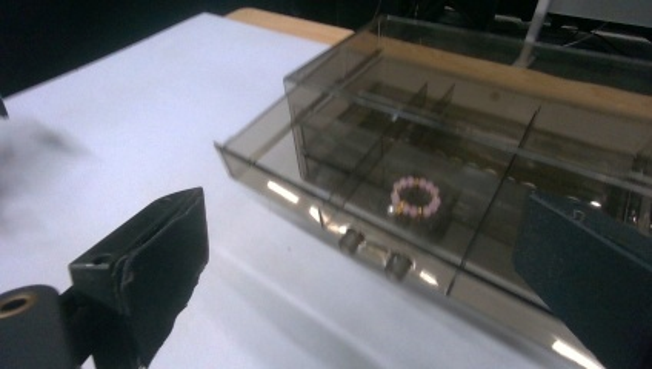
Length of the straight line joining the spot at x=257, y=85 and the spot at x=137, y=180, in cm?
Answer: Straight line: 18.9 centimetres.
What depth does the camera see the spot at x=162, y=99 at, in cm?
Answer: The spot at x=162, y=99 sits about 42.9 centimetres away.
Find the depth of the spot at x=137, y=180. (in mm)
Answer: The spot at x=137, y=180 sits about 328 millimetres away.
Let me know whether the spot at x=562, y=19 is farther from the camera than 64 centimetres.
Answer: yes
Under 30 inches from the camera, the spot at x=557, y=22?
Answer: no
